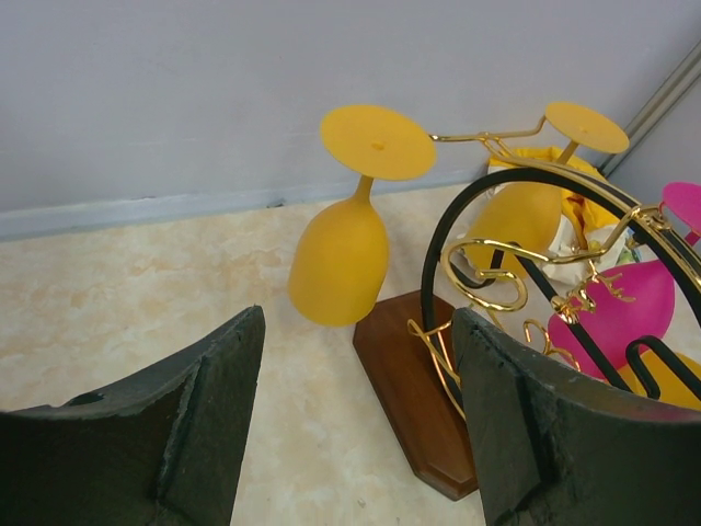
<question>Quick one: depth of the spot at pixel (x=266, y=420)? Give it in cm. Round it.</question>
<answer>The camera is 41 centimeters from the spot at pixel (x=266, y=420).</answer>
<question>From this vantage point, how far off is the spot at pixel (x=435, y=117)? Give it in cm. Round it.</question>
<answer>I'd estimate 59 centimeters.</answer>
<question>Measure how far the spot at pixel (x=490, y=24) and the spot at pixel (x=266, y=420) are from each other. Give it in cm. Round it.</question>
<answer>It's about 50 centimeters.</answer>
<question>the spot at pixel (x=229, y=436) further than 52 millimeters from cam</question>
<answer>yes</answer>
